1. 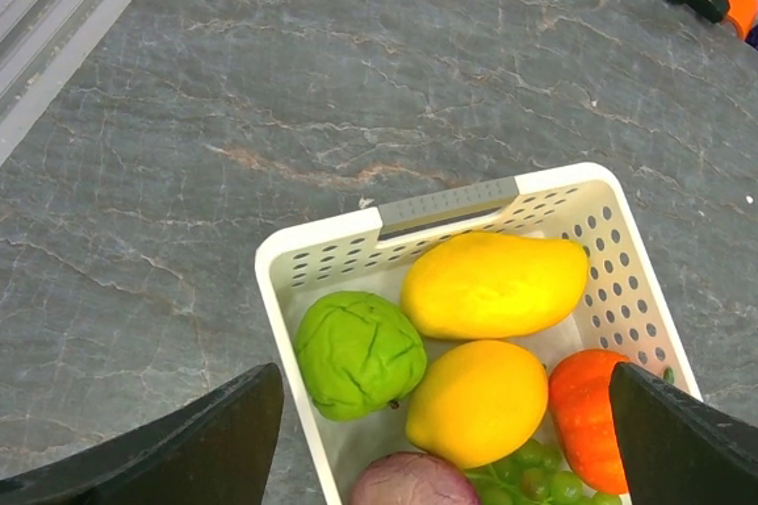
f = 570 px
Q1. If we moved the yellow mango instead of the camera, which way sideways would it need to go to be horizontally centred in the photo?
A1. left

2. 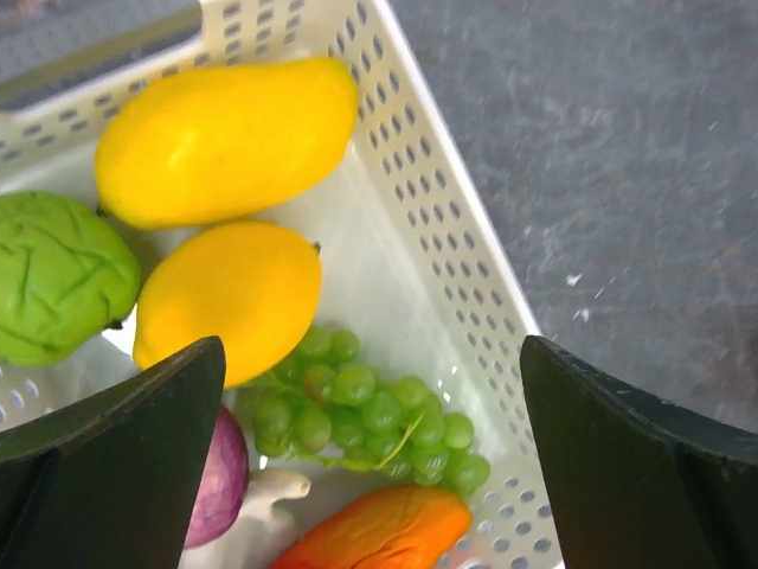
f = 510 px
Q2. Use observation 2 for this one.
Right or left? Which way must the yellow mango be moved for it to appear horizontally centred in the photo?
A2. right

